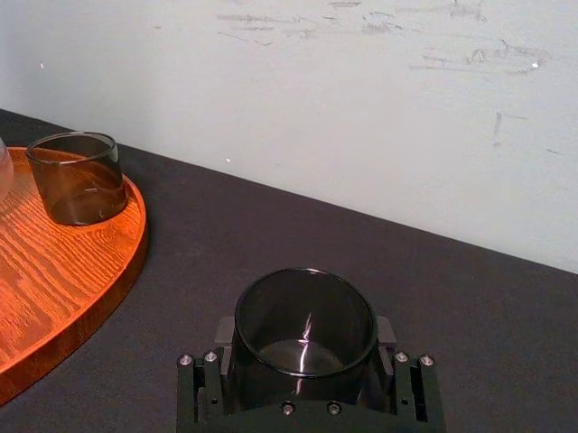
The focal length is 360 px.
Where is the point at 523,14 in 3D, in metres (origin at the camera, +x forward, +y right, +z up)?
(0.251, 0.165, 0.148)

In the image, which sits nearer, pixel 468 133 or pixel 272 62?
pixel 468 133

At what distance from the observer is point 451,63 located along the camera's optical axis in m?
0.282

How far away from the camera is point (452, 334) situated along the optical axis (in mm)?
239

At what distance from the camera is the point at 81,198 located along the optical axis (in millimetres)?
291

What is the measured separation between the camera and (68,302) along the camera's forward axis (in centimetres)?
23.1

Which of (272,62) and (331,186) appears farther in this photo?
(331,186)

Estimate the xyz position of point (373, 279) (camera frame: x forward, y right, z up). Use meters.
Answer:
(0.280, 0.065, -0.045)

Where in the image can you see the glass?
(306, 328)

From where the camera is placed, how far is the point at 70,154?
12.50 inches

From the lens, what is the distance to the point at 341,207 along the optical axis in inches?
15.01

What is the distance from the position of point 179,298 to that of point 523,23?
0.313 m

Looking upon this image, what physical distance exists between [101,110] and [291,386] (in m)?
0.459

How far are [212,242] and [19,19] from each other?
0.423m

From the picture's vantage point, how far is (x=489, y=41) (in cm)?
26.5

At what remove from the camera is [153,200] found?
35.5 centimetres

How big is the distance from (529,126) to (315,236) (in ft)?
0.636

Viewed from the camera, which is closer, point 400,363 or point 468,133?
point 400,363
